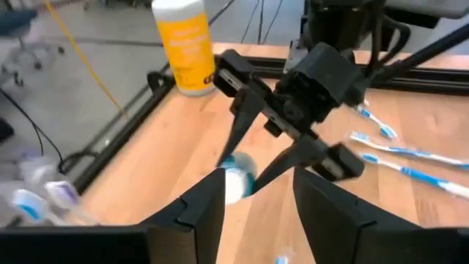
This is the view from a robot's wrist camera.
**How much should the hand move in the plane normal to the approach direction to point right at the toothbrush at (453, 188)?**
right 31.2 centimeters, then down 13.9 centimeters

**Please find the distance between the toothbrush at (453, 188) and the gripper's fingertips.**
~39.9 centimeters

